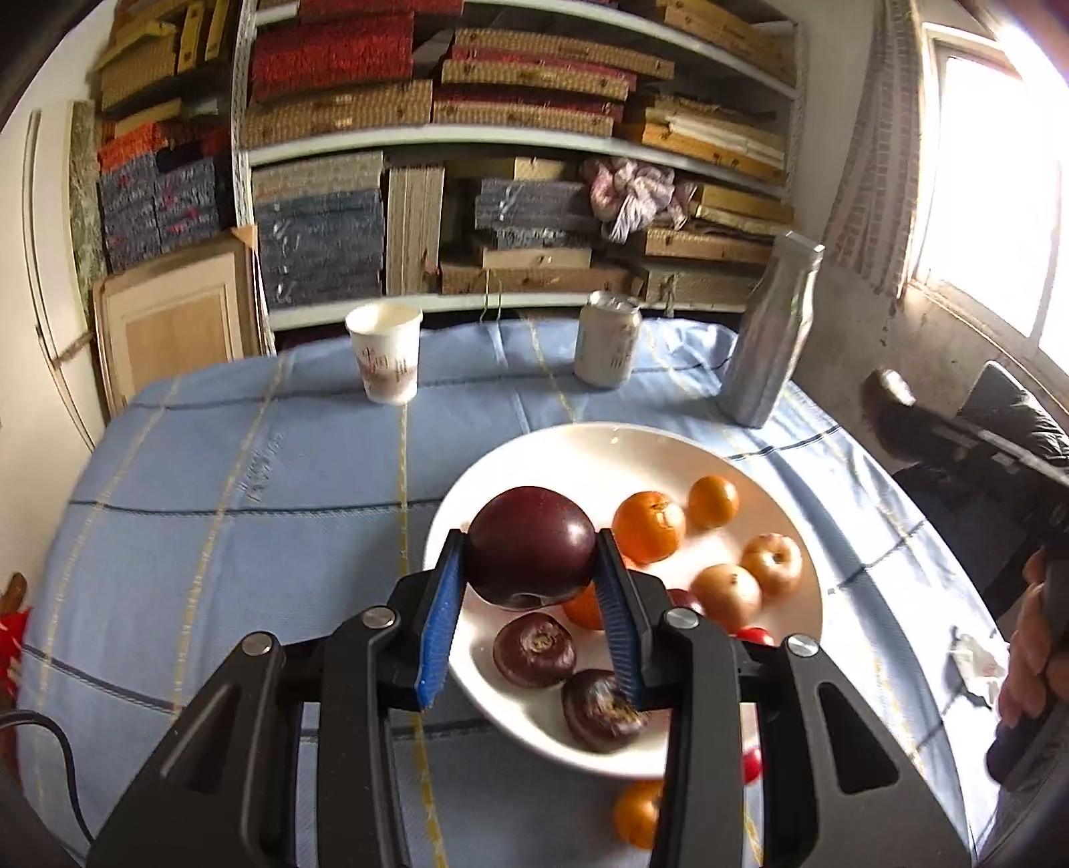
Operator: Before I pick it up, is the smooth dark red plum wider than 2.1 in?
Robot: No
Operator: Which would the camera see as farther away: the blue checked tabletop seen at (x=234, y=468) or the smooth dark red plum?
Robot: blue checked tabletop
Operator: What's the spatial distance between the blue checked tabletop and the white plate seen at (x=535, y=455), in inches?
Robot: 10
